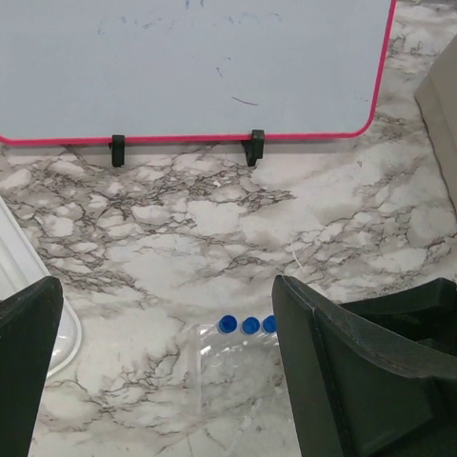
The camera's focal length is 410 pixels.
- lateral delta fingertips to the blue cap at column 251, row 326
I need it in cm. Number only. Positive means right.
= 5.6
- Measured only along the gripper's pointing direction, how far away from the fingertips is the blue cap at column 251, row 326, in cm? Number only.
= 6.8
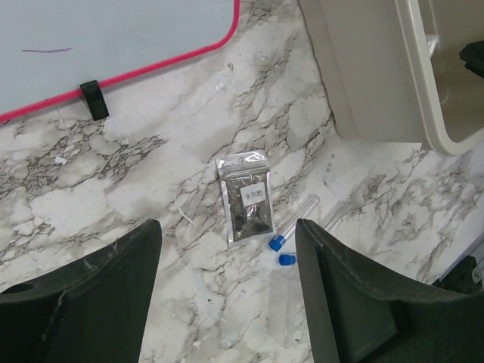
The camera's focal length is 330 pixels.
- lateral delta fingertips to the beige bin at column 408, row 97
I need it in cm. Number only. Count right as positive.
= 15.2
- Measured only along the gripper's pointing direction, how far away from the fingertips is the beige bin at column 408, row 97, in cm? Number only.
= 16.0
